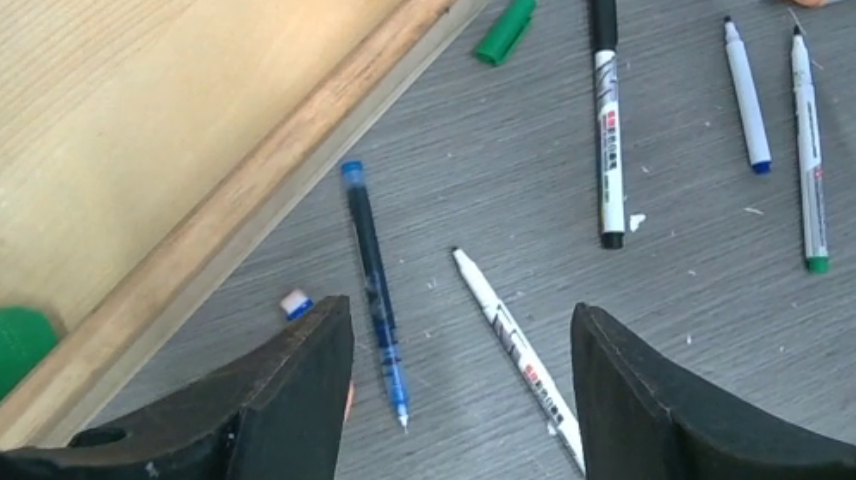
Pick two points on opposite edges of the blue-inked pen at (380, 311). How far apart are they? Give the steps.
Physical size: about 12.3 cm
Edge pixels: (349, 160), (405, 429)
Size in pixels = sqrt((405 - 349)^2 + (429 - 160)^2) = 275 px
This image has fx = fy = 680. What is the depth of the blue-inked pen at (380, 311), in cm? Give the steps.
Depth = focal length * physical size / size in pixels = 680 * 12.3 / 275 = 30.4 cm
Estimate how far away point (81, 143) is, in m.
0.292
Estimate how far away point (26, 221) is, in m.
0.284
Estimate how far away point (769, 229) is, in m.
0.345
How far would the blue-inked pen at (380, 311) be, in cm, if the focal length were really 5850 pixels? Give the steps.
Depth = focal length * physical size / size in pixels = 5850 * 12.3 / 275 = 261.7 cm
